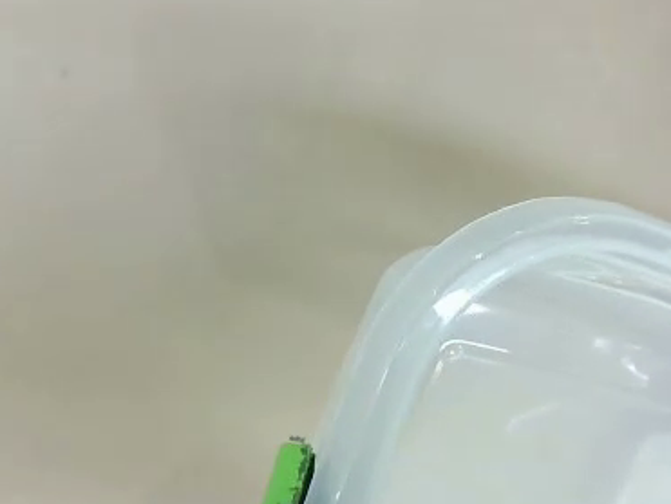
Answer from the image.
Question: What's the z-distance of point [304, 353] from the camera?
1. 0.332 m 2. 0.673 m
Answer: 1

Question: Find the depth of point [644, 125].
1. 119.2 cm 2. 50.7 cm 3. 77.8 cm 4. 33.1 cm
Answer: 4

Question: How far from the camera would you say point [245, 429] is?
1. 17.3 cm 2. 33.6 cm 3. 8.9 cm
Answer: 2

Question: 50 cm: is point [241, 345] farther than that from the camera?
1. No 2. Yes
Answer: 1

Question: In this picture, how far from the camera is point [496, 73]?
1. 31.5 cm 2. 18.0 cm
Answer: 1

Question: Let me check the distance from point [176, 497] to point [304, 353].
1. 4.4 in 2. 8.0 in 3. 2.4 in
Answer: 1

